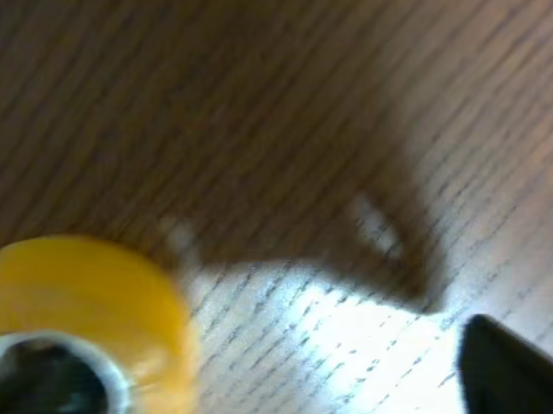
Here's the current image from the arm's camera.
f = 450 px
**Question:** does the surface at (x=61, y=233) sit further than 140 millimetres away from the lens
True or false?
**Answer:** False

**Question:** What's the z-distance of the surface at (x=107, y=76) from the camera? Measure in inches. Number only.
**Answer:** 3.1

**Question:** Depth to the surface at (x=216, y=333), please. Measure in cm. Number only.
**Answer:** 10.2

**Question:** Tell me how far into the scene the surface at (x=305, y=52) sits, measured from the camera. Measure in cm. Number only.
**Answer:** 8.2

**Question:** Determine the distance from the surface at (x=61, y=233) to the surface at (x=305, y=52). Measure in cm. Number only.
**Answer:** 6.0

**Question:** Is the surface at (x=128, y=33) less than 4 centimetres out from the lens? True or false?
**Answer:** False

